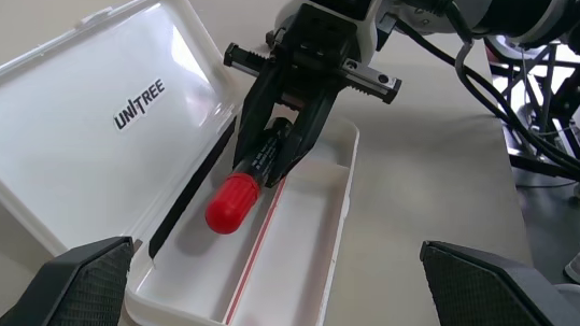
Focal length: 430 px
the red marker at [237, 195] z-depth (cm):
20.1
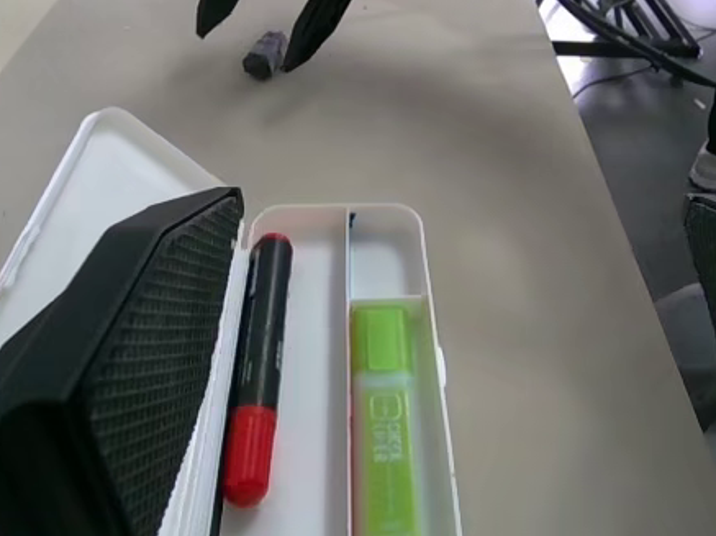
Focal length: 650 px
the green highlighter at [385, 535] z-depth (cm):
21.3
